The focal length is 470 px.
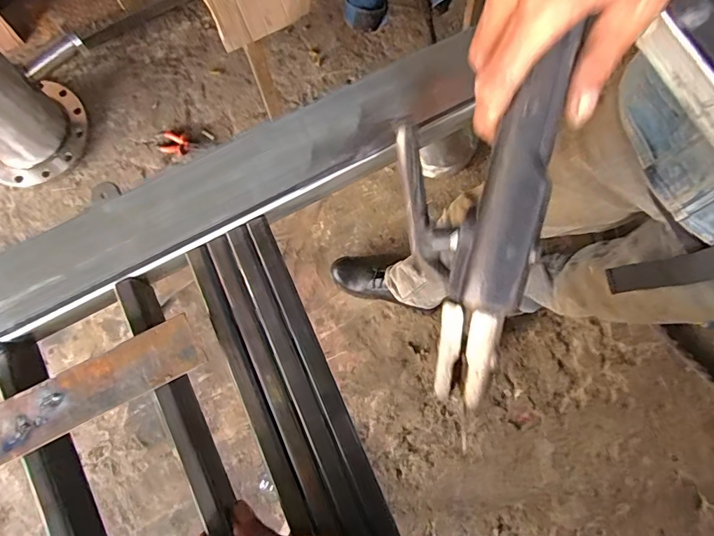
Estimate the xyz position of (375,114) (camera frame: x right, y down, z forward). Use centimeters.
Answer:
(1.2, -10.3, 31.4)

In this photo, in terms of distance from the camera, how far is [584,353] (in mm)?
1268

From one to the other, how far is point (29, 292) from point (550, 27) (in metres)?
0.325

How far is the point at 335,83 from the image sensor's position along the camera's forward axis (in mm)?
1437

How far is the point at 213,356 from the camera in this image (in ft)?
4.175

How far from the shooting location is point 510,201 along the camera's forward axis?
25.1cm

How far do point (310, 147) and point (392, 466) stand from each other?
106.3 centimetres

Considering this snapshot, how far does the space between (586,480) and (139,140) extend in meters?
1.543

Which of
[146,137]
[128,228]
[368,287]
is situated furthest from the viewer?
[146,137]

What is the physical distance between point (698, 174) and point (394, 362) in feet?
3.016

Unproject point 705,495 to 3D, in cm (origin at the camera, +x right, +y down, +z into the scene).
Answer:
(86.3, 56.4, 118.5)

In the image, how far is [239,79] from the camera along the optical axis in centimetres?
142.5

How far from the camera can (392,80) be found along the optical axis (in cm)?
31.6

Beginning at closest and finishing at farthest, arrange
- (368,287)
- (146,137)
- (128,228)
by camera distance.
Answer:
(128,228), (368,287), (146,137)

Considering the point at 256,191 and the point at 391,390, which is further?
the point at 391,390

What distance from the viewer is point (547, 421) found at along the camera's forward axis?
4.009 ft

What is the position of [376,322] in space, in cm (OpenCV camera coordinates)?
(5.2, 14.7, 126.8)

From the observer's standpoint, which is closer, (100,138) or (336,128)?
(336,128)

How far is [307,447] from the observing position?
0.904 feet

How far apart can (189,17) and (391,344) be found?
1.219 m

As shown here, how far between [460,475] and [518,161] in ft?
3.706

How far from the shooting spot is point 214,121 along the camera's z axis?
4.576 ft
